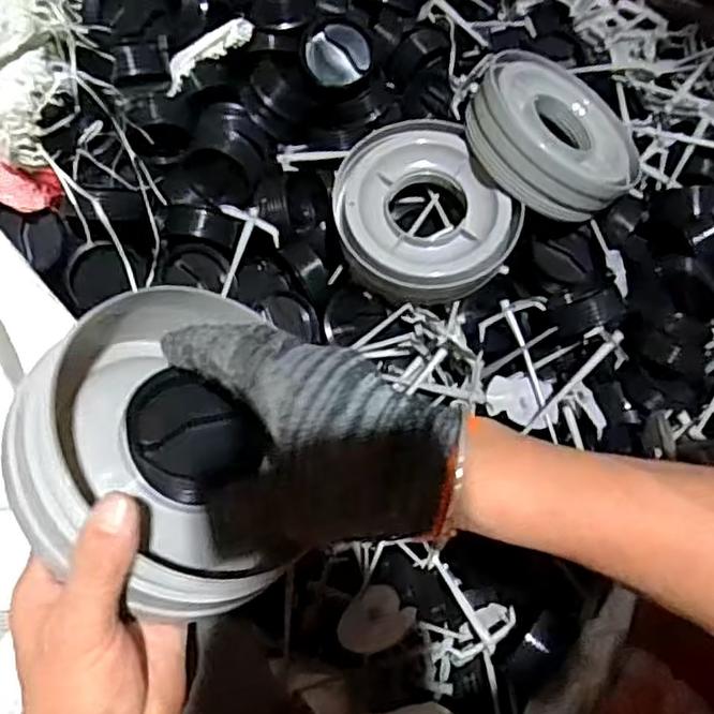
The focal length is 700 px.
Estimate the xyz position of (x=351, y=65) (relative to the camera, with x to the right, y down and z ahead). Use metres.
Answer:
(-0.006, -0.283, 0.683)

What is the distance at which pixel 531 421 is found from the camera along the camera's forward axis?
1.974 feet

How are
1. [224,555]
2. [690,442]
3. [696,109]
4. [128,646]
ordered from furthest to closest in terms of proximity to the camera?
1. [696,109]
2. [690,442]
3. [224,555]
4. [128,646]

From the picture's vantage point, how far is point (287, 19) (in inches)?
26.79

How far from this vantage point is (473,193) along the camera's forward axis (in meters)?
0.613

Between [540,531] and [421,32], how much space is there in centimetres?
58.8

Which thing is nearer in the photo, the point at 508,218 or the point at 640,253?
the point at 508,218

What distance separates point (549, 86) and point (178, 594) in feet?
1.855

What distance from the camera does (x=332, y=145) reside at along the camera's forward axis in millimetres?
719

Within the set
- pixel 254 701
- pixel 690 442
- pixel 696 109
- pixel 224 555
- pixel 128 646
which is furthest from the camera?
pixel 696 109

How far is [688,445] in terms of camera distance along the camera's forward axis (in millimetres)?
575

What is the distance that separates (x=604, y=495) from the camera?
11.31 inches

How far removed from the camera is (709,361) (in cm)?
61.2

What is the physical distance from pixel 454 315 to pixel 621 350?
14.7cm

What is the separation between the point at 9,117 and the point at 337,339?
0.333m

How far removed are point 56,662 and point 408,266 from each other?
42.6 cm

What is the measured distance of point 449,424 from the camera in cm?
30.3

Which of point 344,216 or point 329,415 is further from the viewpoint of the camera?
point 344,216

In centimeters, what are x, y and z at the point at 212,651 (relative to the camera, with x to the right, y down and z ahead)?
(-8.3, 17.0, 40.5)

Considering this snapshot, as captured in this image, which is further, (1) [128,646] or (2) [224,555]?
(2) [224,555]

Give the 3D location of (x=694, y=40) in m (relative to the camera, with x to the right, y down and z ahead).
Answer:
(0.397, -0.373, 0.826)

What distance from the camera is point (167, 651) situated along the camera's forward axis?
315 millimetres

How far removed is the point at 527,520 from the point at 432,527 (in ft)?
0.129
